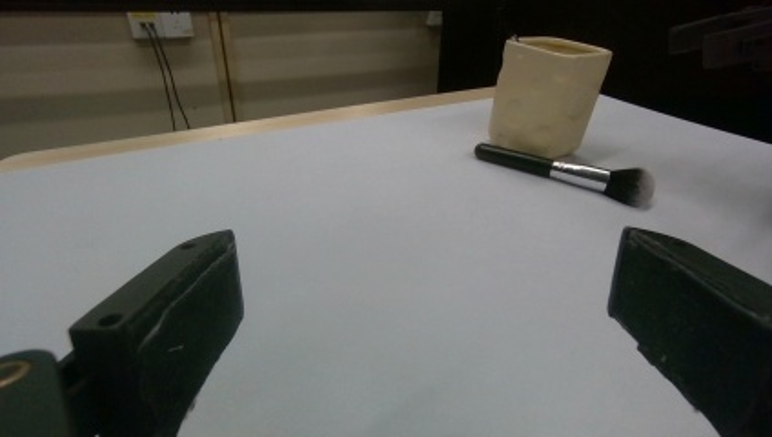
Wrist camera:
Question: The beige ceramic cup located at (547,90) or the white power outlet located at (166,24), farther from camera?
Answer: white power outlet

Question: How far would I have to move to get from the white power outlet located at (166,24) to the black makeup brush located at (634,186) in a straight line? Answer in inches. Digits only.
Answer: 53.7

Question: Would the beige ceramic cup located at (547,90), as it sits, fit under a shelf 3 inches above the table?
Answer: No.

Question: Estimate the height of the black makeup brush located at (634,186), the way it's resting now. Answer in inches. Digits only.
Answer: 0.9

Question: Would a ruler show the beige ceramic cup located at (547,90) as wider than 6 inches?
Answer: No.

